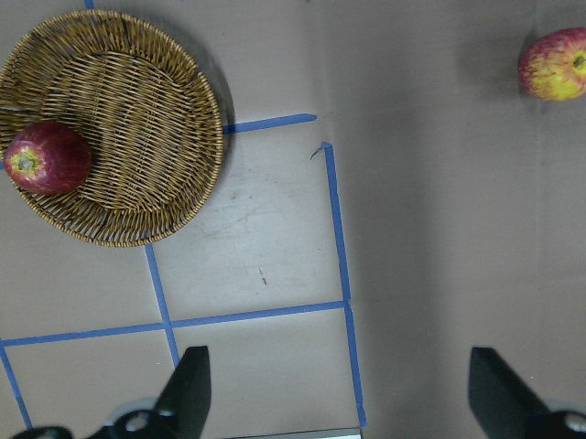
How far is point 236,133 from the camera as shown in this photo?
490mm

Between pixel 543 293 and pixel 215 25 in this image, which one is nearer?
pixel 215 25

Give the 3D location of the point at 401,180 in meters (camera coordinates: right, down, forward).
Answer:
(0.123, -0.045, 0.500)

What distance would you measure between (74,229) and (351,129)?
13.40 inches

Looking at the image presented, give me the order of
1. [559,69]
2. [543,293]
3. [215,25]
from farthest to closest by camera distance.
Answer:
[543,293] → [215,25] → [559,69]

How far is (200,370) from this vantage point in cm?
13.6

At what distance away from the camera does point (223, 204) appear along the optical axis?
511 millimetres

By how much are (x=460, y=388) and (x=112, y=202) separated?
1.666ft

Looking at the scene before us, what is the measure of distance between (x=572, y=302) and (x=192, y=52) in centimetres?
55.1

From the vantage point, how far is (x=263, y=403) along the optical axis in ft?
1.901

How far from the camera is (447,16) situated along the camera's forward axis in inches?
17.92

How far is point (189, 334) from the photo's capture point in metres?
0.556

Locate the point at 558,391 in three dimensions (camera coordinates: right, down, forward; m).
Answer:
(0.350, 0.233, 0.565)

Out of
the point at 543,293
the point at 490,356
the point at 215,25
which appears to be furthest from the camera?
the point at 543,293

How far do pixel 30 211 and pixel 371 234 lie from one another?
418 mm

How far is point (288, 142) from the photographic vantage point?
49.1 centimetres

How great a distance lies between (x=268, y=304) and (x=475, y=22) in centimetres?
40.5

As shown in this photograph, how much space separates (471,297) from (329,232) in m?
0.199

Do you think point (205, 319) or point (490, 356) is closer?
point (490, 356)

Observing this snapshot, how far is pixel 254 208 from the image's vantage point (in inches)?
20.15

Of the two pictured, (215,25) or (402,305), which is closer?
(215,25)

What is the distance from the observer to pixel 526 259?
1.706 feet

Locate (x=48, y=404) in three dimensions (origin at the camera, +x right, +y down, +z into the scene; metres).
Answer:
(-0.347, 0.260, 0.587)
